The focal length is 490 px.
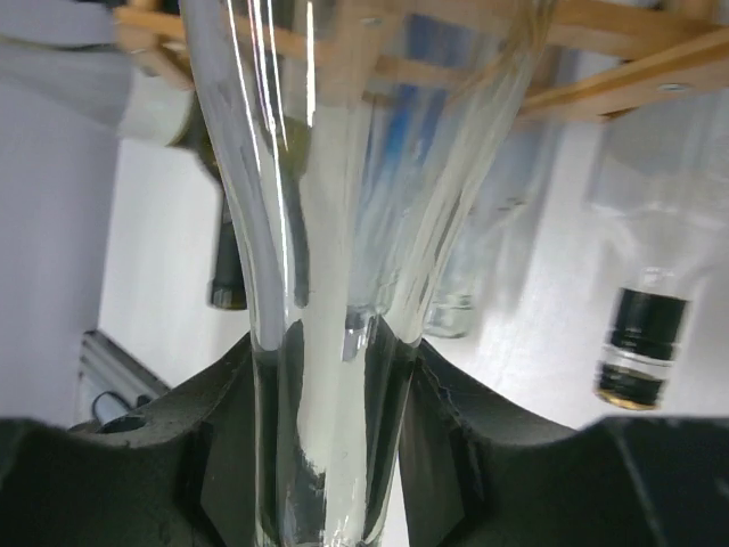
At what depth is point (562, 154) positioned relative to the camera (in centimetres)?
34.1

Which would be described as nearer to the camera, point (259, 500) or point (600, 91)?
point (259, 500)

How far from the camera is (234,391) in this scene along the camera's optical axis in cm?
9.0

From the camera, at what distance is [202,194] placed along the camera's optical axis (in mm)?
595

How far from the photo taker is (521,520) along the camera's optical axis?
5.1 centimetres

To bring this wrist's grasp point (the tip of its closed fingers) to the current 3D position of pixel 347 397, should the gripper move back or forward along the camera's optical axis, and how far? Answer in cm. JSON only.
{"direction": "back", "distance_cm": 3.8}

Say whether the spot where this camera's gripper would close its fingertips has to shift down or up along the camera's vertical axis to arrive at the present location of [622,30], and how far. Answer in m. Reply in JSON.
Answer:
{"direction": "up", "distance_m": 0.096}

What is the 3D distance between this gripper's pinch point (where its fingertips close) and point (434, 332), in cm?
10.4

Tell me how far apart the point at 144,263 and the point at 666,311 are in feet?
2.104

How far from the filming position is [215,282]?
31.8cm

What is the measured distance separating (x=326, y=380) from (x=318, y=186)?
0.139 feet

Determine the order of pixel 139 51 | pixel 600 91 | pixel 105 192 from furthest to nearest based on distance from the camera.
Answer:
pixel 105 192, pixel 139 51, pixel 600 91

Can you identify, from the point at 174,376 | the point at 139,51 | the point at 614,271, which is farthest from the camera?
the point at 174,376

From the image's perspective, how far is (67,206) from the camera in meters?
0.740

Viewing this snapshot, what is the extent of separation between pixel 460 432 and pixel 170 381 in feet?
2.137

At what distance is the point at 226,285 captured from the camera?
31.4cm

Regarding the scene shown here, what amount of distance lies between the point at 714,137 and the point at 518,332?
17.5cm

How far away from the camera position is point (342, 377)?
0.359ft

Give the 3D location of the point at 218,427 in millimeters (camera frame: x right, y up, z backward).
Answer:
(-22, -23, -73)

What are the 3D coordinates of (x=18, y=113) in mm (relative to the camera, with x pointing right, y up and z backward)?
(-482, 223, -657)

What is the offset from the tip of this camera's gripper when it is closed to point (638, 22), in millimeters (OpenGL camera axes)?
(98, 98, -14)

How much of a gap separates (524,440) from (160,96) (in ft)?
1.380

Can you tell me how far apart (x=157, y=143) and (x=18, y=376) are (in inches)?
22.01

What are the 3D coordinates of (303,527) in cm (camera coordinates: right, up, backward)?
(-1.5, -6.1, -11.7)

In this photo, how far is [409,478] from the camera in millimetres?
104

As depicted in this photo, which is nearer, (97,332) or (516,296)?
(516,296)
